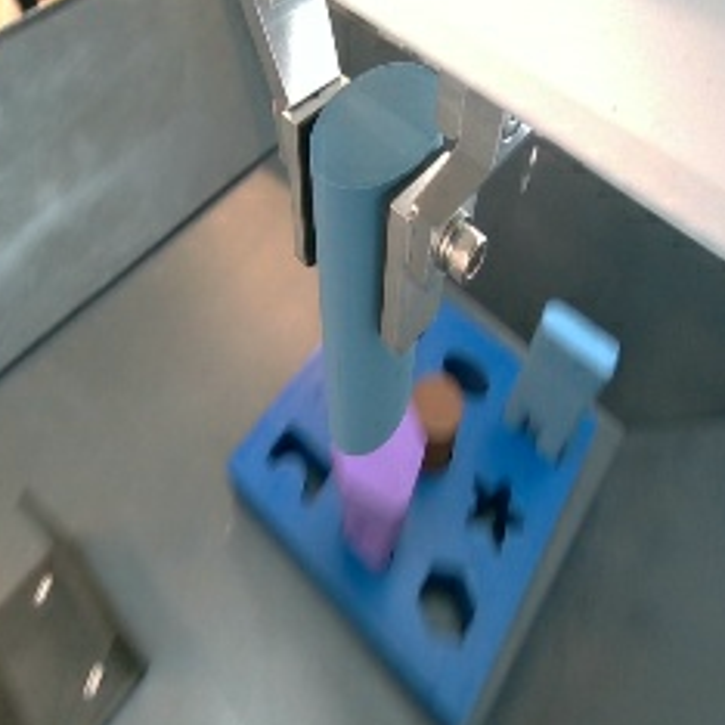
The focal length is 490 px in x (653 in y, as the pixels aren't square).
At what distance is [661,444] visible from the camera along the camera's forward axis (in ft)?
1.45

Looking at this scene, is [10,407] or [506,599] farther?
[10,407]

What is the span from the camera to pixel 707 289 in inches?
15.63

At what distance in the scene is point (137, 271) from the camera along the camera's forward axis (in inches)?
21.37

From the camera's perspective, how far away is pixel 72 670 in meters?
0.36

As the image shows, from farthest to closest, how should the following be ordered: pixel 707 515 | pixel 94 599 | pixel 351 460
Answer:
pixel 707 515 > pixel 94 599 > pixel 351 460

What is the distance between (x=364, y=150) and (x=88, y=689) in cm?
38.9

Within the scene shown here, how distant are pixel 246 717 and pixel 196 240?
0.39 metres

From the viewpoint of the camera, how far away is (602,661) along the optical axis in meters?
0.34

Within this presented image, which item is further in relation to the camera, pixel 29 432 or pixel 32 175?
pixel 32 175

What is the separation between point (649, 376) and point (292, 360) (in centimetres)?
33.9

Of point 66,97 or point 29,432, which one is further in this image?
point 66,97

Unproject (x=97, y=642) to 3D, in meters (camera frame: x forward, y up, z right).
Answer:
(0.368, -0.167, -0.210)

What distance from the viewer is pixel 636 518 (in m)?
0.41

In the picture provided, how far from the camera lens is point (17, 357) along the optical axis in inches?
18.97

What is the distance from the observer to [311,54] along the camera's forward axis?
0.415ft

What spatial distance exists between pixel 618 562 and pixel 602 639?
5.6 cm

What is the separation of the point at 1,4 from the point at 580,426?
37.55 inches

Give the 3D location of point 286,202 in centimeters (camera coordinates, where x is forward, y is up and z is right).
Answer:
(60.1, 14.9, -9.5)

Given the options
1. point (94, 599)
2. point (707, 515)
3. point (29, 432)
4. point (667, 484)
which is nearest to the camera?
point (94, 599)

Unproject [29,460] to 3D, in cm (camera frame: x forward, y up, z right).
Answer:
(43.8, -6.9, -31.4)

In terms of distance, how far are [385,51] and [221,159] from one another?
9.10 inches

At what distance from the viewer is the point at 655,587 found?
0.35 metres
